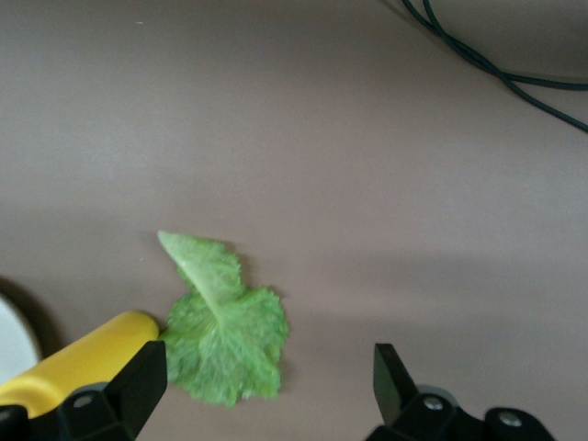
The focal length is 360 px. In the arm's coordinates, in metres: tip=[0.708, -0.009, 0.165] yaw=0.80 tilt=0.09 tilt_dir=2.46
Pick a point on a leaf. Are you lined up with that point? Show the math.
Leaf: pixel (223, 329)
Where the gripper would land: (284, 282)
Gap right in the image ~ -0.054 m
Gap up in the image ~ -0.037 m
Image right, in the arm's axes = (cos(yaw), sin(yaw)) = (cos(0.80), sin(0.80)) = (0.697, 0.717)
Image up, in the arm's axes = (-sin(yaw), cos(yaw)) = (-0.717, 0.697)
Move = gap right * image right + gap up * image up = -0.054 * (0.697, 0.717) + (-0.037) * (-0.717, 0.697) = (-0.011, -0.065) m
Goal = tip + move = (0.708, -0.009) + (-0.011, -0.065) = (0.697, -0.074) m
Distance to move = sqrt((-0.011)**2 + (-0.065)**2) = 0.066 m
Lined up (within 0.02 m)? 0.066 >= 0.02, so no
